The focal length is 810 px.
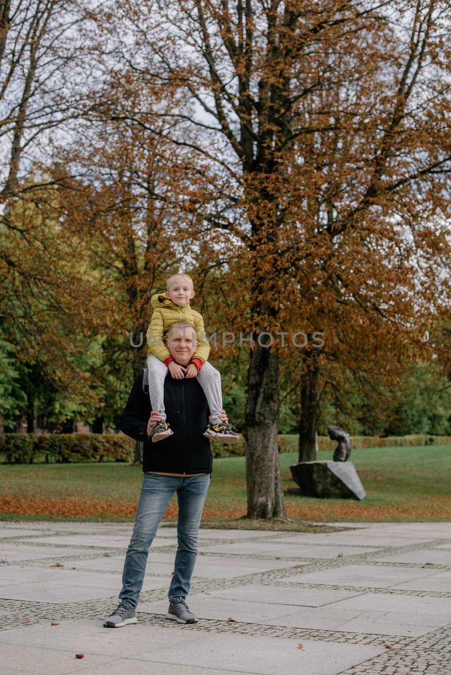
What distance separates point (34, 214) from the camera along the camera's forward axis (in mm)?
18906

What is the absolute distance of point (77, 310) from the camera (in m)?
17.4

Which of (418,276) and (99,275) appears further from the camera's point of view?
(99,275)

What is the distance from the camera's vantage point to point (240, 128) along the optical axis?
53.6 ft

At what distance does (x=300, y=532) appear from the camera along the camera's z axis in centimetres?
1331

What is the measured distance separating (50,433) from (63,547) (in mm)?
43396

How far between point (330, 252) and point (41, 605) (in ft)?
26.8

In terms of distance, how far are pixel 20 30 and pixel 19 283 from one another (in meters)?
5.38

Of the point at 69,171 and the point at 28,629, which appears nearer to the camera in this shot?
the point at 28,629

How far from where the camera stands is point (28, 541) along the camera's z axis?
11.0m

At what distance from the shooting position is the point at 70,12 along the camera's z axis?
17344 mm

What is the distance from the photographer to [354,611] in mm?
5859

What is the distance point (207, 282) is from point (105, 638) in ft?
33.1

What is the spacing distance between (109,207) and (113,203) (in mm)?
129

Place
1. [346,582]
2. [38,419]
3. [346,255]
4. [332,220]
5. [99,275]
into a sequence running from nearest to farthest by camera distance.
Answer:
[346,582]
[346,255]
[332,220]
[99,275]
[38,419]

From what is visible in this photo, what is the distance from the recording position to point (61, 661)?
432 centimetres

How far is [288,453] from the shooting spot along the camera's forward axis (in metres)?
47.6

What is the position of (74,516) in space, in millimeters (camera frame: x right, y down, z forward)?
(-3024, 3581, 16172)

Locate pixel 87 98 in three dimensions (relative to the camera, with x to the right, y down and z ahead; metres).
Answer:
(-2.80, -4.87, 16.44)

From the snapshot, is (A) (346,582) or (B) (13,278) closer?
(A) (346,582)

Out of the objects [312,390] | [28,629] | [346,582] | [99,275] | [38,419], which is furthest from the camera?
[38,419]

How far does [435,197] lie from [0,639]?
1136cm

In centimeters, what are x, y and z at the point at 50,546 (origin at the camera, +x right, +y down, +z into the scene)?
(-224, 269, 1041)
